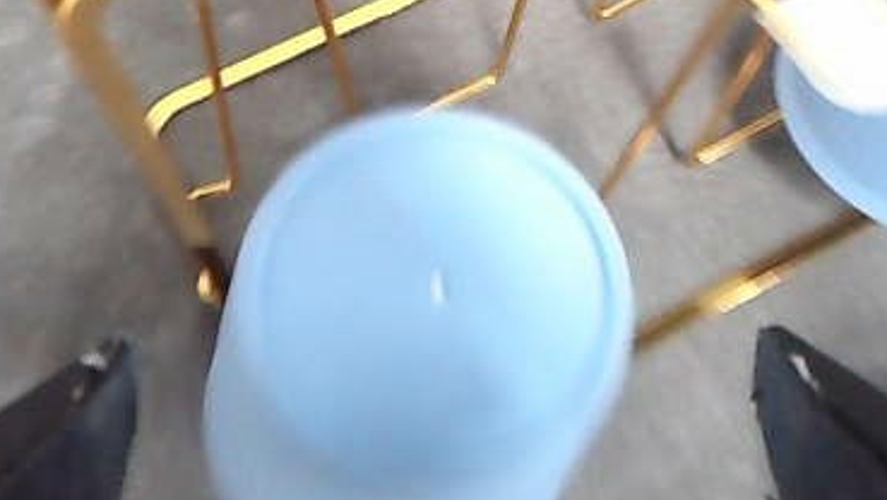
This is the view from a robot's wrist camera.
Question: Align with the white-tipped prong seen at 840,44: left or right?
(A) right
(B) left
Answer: (A) right

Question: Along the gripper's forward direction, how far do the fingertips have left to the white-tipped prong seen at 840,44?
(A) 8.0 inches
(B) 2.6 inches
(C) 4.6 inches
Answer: (B) 2.6 inches

